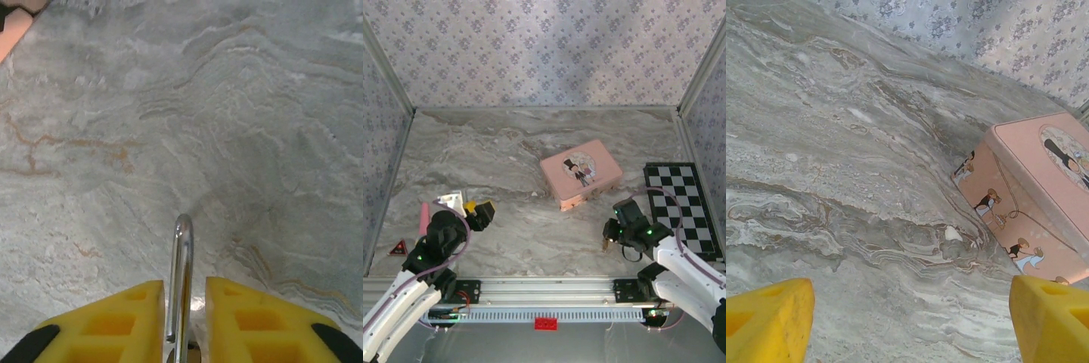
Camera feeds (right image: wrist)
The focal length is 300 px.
To center the gripper on the pink tin @ x=1062, y=189, go left or right? Return JSON.
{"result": "right"}

How far in front of the tool tip does the pink tin @ x=1062, y=189 sit along the approach axis, ignoring sideways offset? Report lengths in inches. Return JSON.
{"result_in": 7.8}

